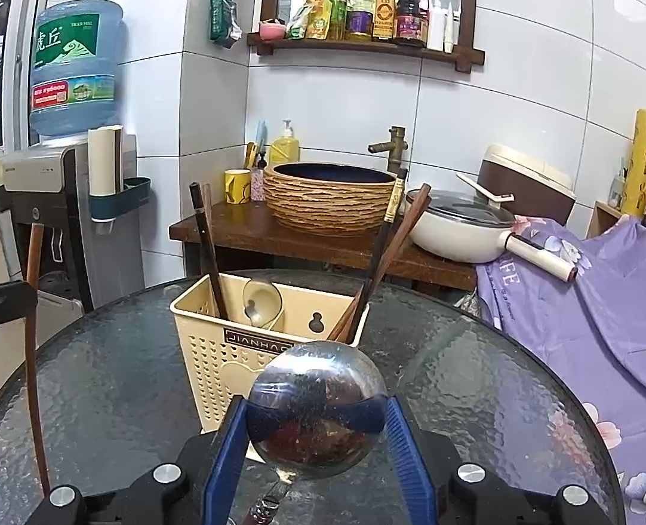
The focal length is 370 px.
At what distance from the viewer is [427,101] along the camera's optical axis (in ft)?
3.563

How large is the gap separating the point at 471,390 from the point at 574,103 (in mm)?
1100

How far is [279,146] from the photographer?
1.179 meters

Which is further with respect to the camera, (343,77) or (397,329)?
(343,77)

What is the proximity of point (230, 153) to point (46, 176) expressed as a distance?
0.624m

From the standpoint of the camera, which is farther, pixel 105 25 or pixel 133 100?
pixel 133 100

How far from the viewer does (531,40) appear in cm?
90.7

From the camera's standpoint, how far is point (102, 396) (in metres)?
0.352

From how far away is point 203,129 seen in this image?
1.010 m

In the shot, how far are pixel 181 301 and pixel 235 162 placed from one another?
3.493 ft

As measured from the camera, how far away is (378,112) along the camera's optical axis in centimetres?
113.9

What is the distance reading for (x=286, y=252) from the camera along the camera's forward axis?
0.872m

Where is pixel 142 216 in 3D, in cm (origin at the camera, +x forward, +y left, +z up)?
(102.1, 54.6, 15.2)

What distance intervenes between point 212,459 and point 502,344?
21.72 inches

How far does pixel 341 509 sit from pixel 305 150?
1151mm

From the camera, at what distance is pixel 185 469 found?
0.242ft

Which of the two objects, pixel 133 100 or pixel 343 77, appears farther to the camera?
pixel 343 77

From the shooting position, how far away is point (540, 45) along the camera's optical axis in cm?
90.6

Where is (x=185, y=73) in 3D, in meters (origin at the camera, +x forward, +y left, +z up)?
(0.852, 0.363, 0.523)

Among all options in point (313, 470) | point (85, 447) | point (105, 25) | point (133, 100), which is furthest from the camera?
point (133, 100)

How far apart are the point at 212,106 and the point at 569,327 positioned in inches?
43.77

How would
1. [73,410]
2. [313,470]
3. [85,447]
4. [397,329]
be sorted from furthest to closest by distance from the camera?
[397,329], [73,410], [85,447], [313,470]

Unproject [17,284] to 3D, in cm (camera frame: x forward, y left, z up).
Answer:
(14.1, 15.8, -0.5)
